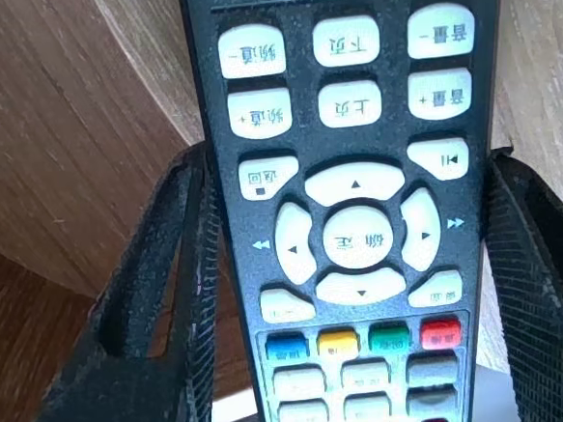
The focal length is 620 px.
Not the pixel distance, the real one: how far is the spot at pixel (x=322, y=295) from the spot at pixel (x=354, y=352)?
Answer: 1.6 centimeters
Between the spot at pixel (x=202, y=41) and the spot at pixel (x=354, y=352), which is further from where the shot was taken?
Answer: the spot at pixel (x=354, y=352)
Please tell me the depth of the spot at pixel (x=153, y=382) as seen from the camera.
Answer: 7.4 centimeters
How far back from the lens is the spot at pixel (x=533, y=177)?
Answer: 10.4 centimeters
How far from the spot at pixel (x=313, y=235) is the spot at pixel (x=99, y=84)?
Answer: 14.9 centimeters
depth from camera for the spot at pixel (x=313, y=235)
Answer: 11.5 centimeters
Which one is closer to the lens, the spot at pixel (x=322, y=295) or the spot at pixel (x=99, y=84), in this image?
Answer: the spot at pixel (x=322, y=295)
